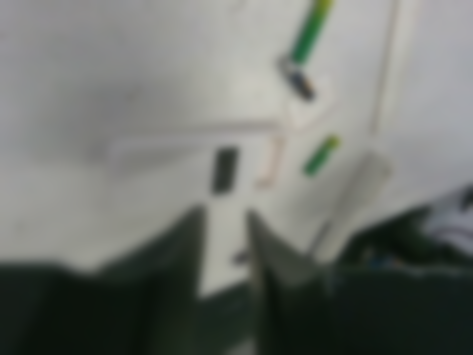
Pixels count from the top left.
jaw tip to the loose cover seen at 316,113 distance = 140 millimeters
